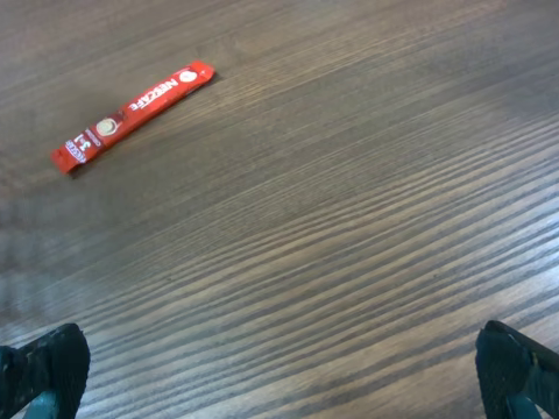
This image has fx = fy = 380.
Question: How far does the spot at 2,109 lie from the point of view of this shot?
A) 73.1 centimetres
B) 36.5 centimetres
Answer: B) 36.5 centimetres

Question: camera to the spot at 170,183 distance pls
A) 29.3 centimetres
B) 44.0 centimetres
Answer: A) 29.3 centimetres

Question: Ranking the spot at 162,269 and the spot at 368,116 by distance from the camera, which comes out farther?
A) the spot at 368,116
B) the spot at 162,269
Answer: A) the spot at 368,116

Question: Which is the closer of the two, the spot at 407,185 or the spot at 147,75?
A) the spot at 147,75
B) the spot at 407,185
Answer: B) the spot at 407,185

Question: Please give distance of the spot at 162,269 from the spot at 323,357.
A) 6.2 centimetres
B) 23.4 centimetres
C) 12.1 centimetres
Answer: C) 12.1 centimetres

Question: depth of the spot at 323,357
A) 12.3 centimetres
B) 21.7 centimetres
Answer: B) 21.7 centimetres

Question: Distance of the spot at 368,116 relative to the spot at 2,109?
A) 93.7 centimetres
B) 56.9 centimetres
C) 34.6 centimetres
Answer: C) 34.6 centimetres

